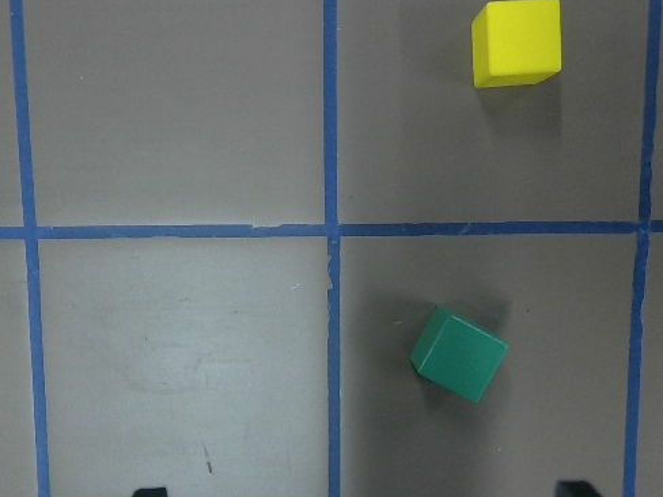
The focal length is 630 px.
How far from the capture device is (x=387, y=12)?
0.484m

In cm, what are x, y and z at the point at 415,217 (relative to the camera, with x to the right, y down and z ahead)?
(6.5, -2.4, 49.6)

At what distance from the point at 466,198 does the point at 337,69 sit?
0.460ft

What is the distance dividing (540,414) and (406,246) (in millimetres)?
174

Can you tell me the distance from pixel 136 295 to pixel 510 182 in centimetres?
30.6

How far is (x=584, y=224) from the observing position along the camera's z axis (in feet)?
1.634

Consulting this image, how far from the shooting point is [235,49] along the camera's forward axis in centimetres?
48.4

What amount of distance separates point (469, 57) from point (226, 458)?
0.370 metres

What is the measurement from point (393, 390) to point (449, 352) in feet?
0.240

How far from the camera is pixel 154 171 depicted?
1.605 feet

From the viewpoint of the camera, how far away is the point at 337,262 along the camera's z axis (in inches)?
19.57

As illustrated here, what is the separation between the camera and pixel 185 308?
49.8cm

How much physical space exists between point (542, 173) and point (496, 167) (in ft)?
0.117

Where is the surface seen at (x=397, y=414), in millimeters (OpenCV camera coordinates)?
(53, 135, 507)

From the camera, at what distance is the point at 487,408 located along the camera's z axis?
1.666 feet

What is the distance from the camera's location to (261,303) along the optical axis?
1.635ft

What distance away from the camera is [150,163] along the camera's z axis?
0.489 metres

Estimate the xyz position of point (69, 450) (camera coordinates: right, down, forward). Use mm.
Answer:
(-215, 166, 504)
